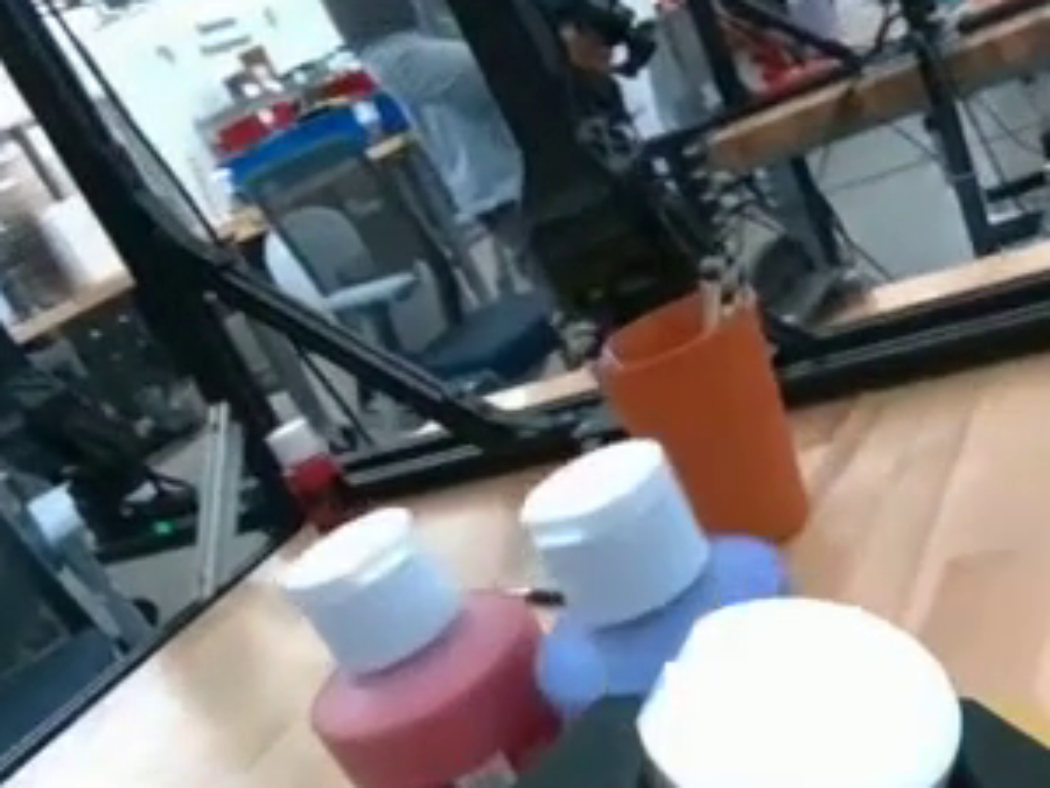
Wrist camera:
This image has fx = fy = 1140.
If the image is given a quarter turn clockwise, would the white cap at pixel column 610, row 527 end up below or above the small amber bottle at pixel column 799, row 723?
Answer: above
Reading the picture downward from its upper edge, which comes last, the white cap at pixel column 610, row 527 or the small amber bottle at pixel column 799, row 723?
Answer: the small amber bottle
Which direction, left or right, would the white cap at pixel column 610, row 527 need to go to end up on the other side of the small amber bottle at pixel column 799, row 723 as seen by the camera?
Answer: right
